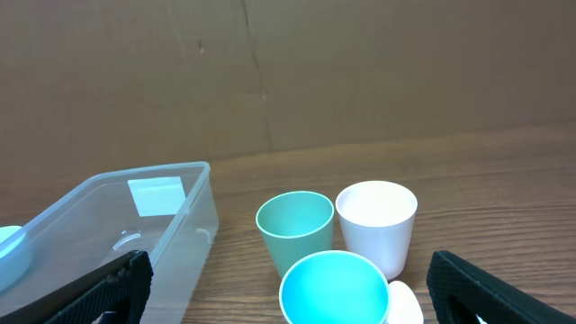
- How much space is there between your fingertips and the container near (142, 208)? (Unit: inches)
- Approximately 15.6 inches.
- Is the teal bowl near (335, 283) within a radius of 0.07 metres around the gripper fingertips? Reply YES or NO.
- NO
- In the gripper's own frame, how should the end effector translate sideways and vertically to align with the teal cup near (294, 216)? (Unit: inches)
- Move the gripper 0.4 inches right and 4.9 inches down.
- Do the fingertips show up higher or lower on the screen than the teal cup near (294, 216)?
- In the image, the fingertips appear lower than the teal cup near (294, 216).
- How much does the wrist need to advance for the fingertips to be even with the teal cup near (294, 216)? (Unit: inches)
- 8.0 inches more.
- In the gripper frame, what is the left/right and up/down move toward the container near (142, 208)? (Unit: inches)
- Go 8.4 inches left and 6.7 inches down.
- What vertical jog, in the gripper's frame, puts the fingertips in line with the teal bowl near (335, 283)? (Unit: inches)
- Move 4.8 inches down.
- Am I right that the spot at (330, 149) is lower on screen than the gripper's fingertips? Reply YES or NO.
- NO.
